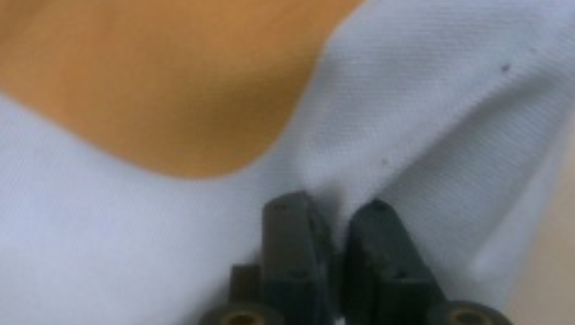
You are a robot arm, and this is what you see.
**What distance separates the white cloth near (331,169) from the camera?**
12.4 cm.

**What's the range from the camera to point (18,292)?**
12.1 cm.

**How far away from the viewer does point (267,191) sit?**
13.6 cm.

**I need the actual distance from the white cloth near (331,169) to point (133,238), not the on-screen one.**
5.2 cm.

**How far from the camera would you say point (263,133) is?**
14.4 cm.

